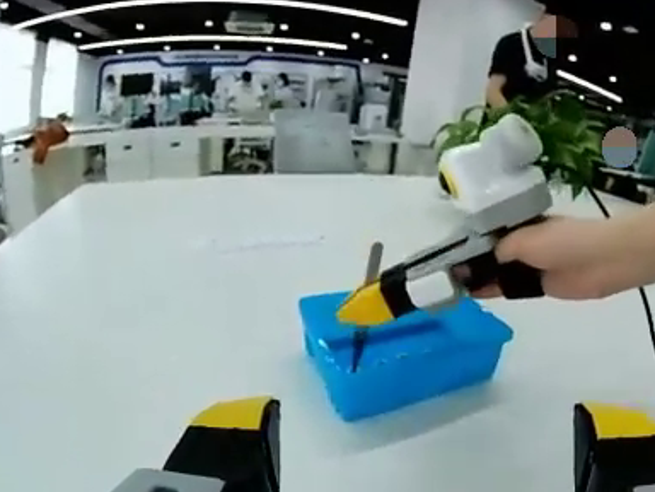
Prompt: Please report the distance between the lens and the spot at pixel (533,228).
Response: About 21.5 centimetres.

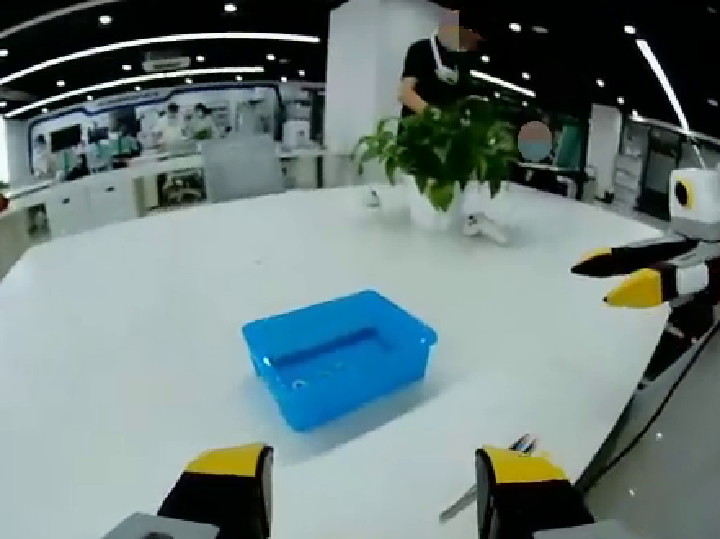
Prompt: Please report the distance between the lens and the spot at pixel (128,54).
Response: About 350.6 centimetres.

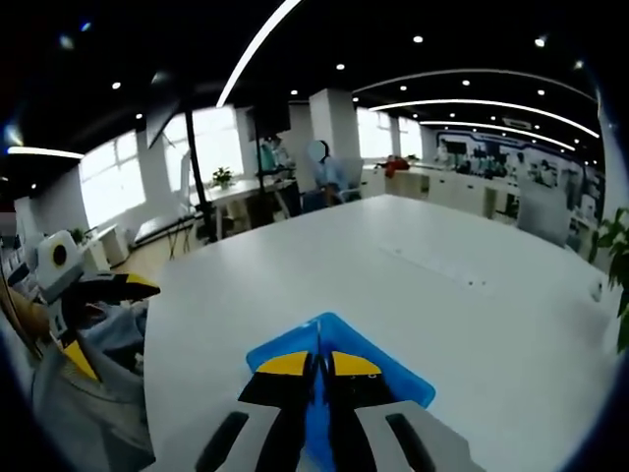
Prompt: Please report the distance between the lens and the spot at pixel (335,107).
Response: About 316.1 centimetres.

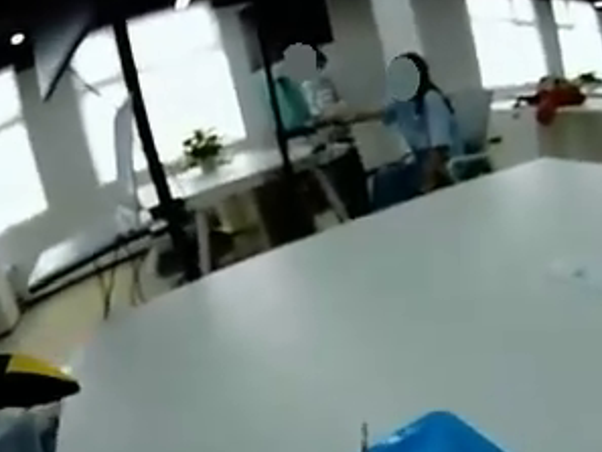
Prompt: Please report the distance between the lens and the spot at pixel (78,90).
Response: About 380.7 centimetres.

